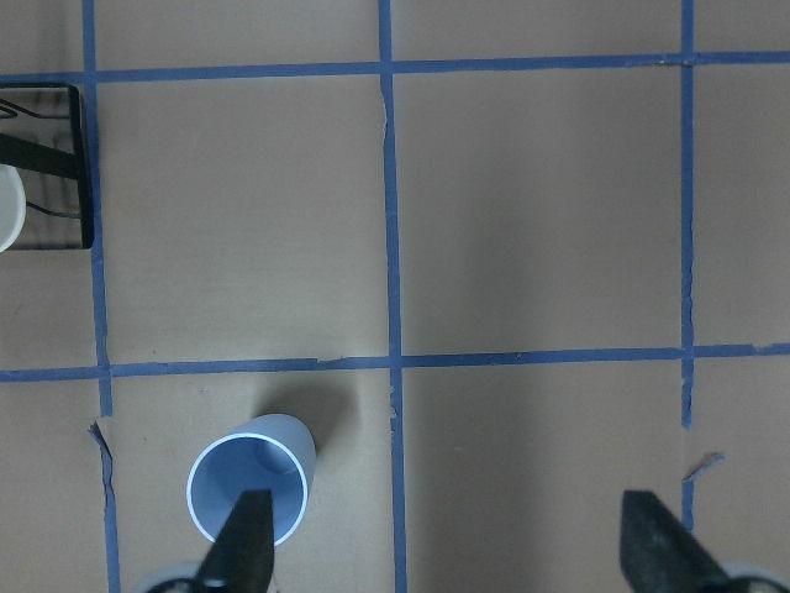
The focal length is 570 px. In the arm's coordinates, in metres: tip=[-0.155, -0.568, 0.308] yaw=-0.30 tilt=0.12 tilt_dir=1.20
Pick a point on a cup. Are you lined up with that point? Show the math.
Cup: at (267, 454)
Going straight down, the gripper lands at: (413, 371)
Error right in the picture: about -0.123 m
Error up in the picture: about -0.067 m
Picture right, in the arm's axes = (cos(yaw), sin(yaw)) = (cos(-0.30), sin(-0.30)) = (0.955, -0.296)
Picture up, in the arm's axes = (-sin(yaw), cos(yaw)) = (0.296, 0.955)
Move = error right * picture right + error up * picture up = -0.123 * (0.955, -0.296) + (-0.067) * (0.296, 0.955) = (-0.137, -0.028) m
Goal = tip + move = (-0.155, -0.568) + (-0.137, -0.028) = (-0.292, -0.596) m
Length of the move = sqrt((-0.137)^2 + (-0.028)^2) = 0.140 m
Lined up (within 0.02 m)? 0.140 >= 0.02, so no
